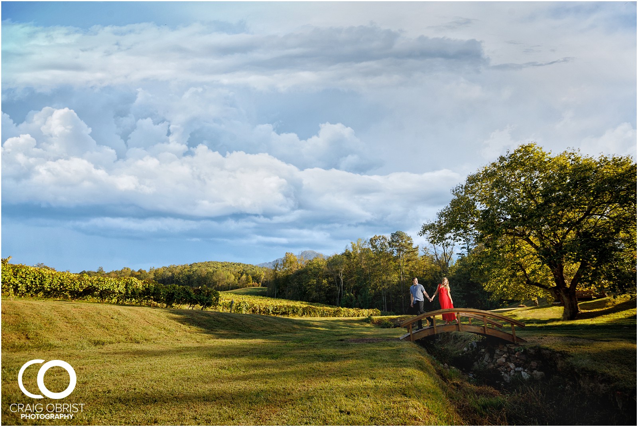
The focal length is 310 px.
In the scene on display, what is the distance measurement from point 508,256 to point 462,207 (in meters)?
3.78

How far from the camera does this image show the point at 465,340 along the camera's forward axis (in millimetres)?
15000

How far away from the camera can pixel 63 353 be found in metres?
9.88

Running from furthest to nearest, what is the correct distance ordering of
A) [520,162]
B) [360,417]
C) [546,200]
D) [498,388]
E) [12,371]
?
[520,162], [546,200], [498,388], [12,371], [360,417]

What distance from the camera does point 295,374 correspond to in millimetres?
8203

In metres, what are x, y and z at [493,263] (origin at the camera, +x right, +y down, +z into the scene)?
(9.93, 2.86, 17.44)

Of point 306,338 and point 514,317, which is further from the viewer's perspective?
point 514,317

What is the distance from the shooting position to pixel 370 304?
6066 centimetres

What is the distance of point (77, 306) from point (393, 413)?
50.0 ft

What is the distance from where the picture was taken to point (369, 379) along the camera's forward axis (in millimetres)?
7738

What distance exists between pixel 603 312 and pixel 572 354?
9.31 m

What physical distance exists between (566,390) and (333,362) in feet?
21.5

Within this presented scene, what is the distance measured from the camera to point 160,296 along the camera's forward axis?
69.4ft

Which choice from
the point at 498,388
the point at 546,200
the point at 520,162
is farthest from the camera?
the point at 520,162

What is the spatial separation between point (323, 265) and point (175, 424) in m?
68.5

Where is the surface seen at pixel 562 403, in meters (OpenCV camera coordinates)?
(6.55, 5.10, 8.24)

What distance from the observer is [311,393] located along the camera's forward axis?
6.77 meters

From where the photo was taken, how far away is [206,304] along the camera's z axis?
80.8 ft

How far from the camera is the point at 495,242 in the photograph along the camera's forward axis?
16312 millimetres

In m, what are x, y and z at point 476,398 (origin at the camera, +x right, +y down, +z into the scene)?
(4.38, 5.12, 8.50)

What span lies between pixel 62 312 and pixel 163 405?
10490mm

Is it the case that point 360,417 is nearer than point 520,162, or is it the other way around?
point 360,417
